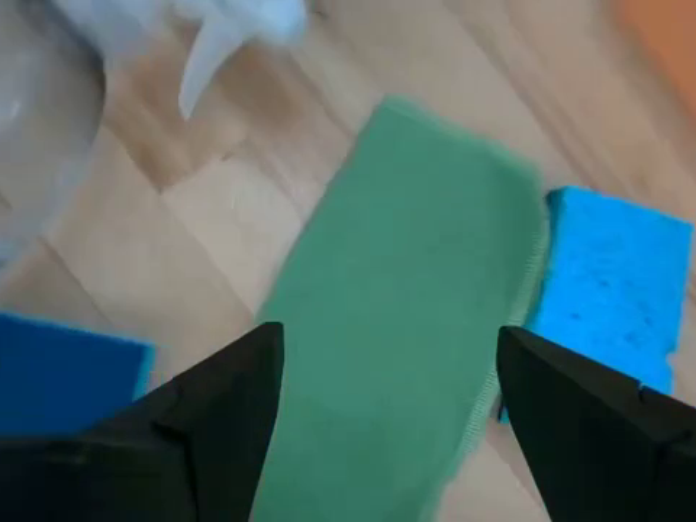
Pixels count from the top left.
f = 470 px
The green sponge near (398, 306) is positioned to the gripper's right.
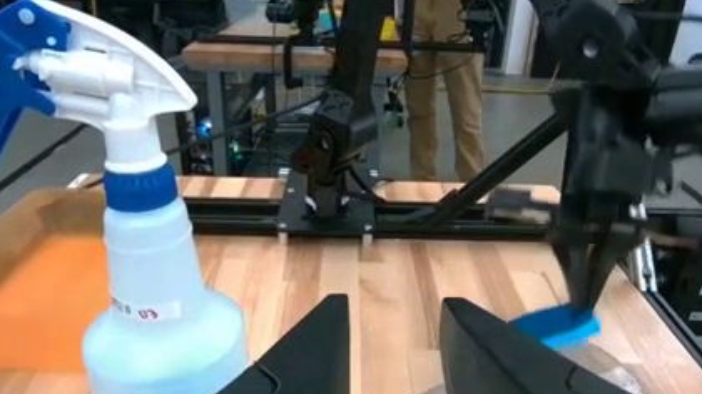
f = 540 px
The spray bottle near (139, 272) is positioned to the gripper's left.
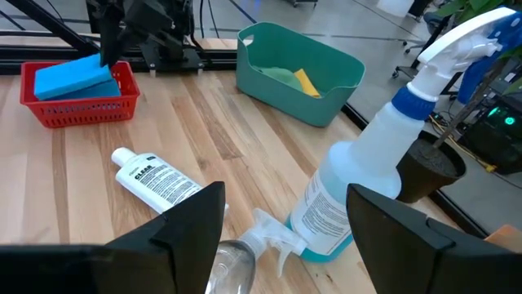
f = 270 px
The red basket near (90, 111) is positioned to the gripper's left.
